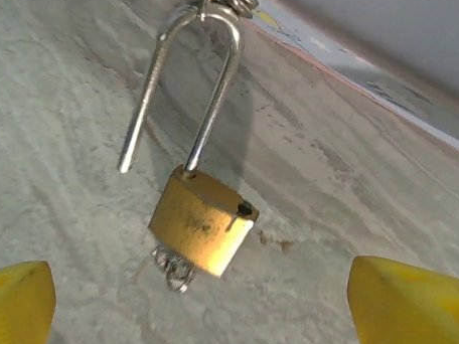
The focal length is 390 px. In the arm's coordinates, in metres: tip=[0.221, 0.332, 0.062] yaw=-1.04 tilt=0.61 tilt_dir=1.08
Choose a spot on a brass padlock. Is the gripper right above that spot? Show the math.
Brass padlock: pixel (202, 220)
Where the gripper would land: (233, 250)
Gap right in the picture ~ -0.009 m
Gap up in the picture ~ 0.010 m
Picture right, in the arm's axes = (cos(yaw), sin(yaw)) = (cos(-1.04), sin(-1.04)) = (0.506, -0.862)
Picture up, in the arm's axes = (-sin(yaw), cos(yaw)) = (0.862, 0.506)
Move = gap right * picture right + gap up * picture up = -0.009 * (0.506, -0.862) + 0.010 * (0.862, 0.506) = (0.004, 0.013) m
Goal = tip + move = (0.221, 0.332) + (0.004, 0.013) = (0.225, 0.345) m
Length of the move = sqrt(0.004**2 + 0.013**2) = 0.014 m
Lined up (within 0.02 m)? 0.014 < 0.02, so yes
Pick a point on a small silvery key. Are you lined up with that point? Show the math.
Small silvery key: pixel (175, 270)
Where the gripper would land: (233, 250)
Gap right in the picture ~ -0.026 m
Gap up in the picture ~ -0.011 m
Picture right, in the arm's axes = (cos(yaw), sin(yaw)) = (cos(-1.04), sin(-1.04)) = (0.506, -0.862)
Picture up, in the arm's axes = (-sin(yaw), cos(yaw)) = (0.862, 0.506)
Move = gap right * picture right + gap up * picture up = -0.026 * (0.506, -0.862) + (-0.011) * (0.862, 0.506) = (-0.023, 0.017) m
Goal = tip + move = (0.221, 0.332) + (-0.023, 0.017) = (0.198, 0.349) m
Length of the move = sqrt((-0.023)**2 + 0.017**2) = 0.029 m
Lined up (within 0.02 m)? 0.029 >= 0.02, so no
